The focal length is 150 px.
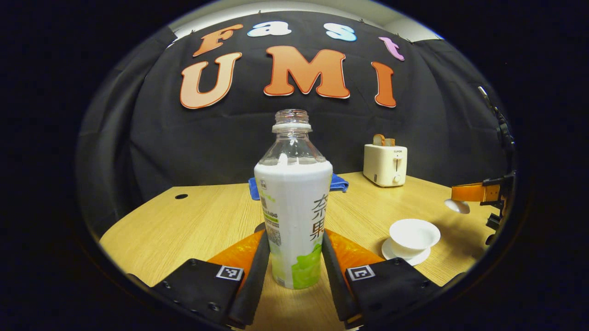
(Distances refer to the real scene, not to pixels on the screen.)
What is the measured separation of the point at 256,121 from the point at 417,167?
936 mm

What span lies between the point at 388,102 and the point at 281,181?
748mm

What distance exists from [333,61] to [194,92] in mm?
600

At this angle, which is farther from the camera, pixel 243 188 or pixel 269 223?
pixel 243 188

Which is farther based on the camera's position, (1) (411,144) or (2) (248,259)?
(1) (411,144)

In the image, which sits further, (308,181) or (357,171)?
(357,171)

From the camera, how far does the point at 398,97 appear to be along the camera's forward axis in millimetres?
537

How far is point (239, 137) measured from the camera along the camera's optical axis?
51.4cm

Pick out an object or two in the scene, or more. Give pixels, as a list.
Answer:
- uncapped water bottle (295,202)
- white lid (457,206)
- open white teacup (414,232)

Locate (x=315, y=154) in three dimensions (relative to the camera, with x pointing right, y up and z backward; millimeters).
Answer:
(15, 11, -100)

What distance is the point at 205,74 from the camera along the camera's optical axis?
411mm

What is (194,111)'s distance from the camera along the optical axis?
1.482 feet

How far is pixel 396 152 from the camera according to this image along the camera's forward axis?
1.376ft

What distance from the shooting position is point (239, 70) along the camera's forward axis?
1.403 ft

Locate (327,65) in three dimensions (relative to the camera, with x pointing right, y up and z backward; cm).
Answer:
(13.7, 48.6, -45.6)

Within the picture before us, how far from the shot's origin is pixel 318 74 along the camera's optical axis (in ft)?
1.540

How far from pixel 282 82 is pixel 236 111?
21.5 cm

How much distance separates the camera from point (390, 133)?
0.594m
